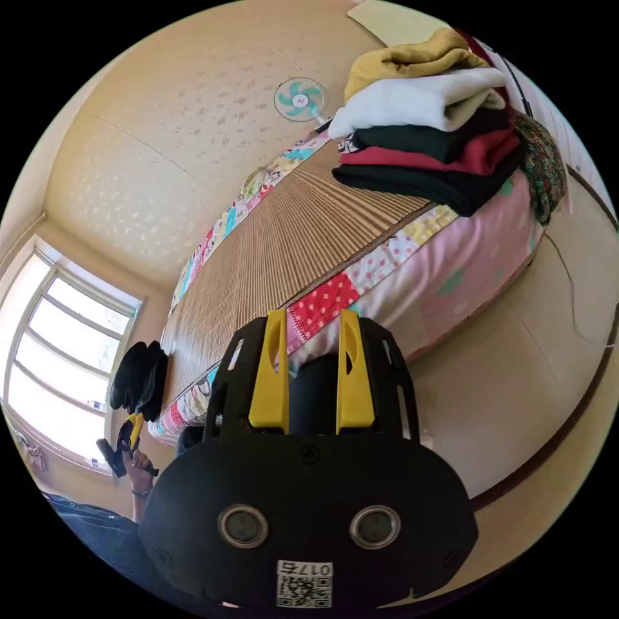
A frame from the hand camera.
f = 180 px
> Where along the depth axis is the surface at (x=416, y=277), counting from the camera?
0.25 meters
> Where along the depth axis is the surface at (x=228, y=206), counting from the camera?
1.66 meters
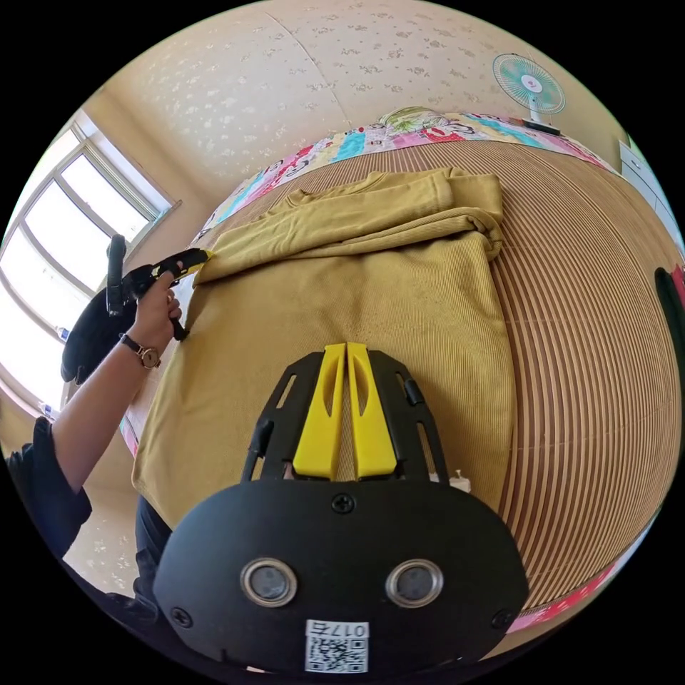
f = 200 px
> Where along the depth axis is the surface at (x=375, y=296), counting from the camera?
0.20 meters
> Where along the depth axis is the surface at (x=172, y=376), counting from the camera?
0.30 meters
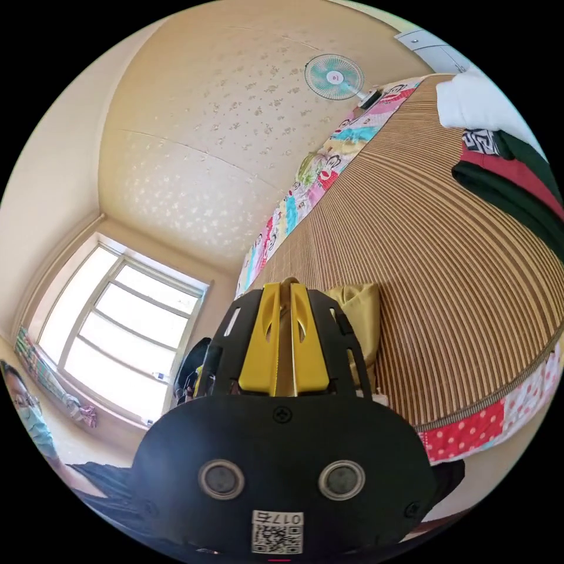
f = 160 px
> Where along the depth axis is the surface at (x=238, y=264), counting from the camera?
2.47 meters
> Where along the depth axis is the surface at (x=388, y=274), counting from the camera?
0.31 meters
